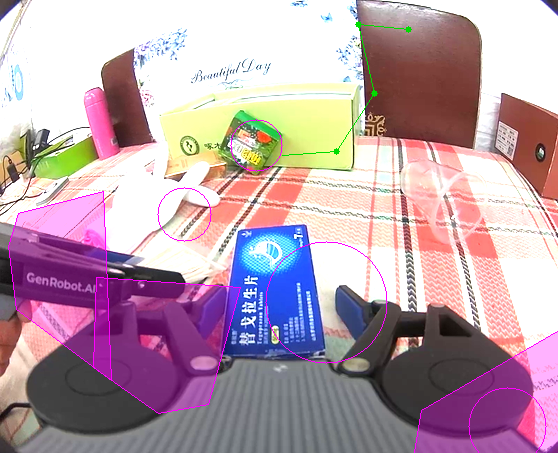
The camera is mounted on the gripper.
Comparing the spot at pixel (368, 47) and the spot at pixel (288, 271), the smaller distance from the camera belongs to the spot at pixel (288, 271).
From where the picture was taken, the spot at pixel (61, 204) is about 0.351m away.
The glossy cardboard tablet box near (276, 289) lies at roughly 0.142m from the camera.
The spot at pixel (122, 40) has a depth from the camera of 0.424m.
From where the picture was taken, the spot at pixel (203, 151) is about 0.348m away.
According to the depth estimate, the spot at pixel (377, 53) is 0.319m from the camera.
